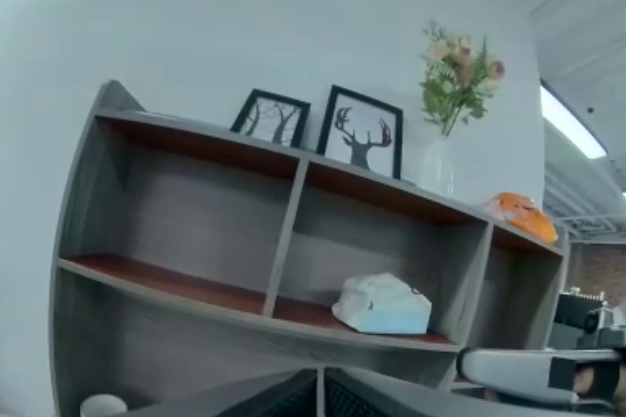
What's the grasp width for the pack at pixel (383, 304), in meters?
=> 0.089 m
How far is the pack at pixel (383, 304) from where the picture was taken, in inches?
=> 13.5 in
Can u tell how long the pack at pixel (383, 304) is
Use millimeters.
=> 152 mm
